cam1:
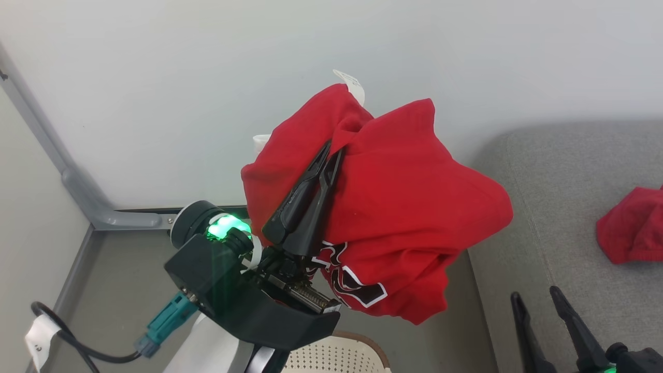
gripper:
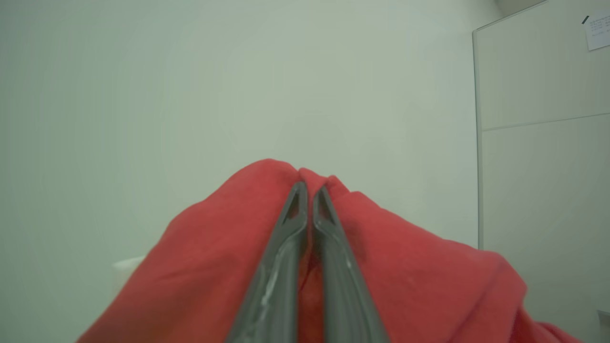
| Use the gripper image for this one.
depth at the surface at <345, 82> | 71.6 cm. |
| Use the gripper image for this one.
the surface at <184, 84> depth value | 48.9 cm. |
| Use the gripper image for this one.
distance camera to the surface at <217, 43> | 51.5 cm. |
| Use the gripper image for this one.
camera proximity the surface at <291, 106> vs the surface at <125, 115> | The surface at <125, 115>. |
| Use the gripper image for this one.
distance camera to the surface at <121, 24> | 41.4 cm. |
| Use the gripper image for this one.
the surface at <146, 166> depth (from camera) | 45.7 cm. |
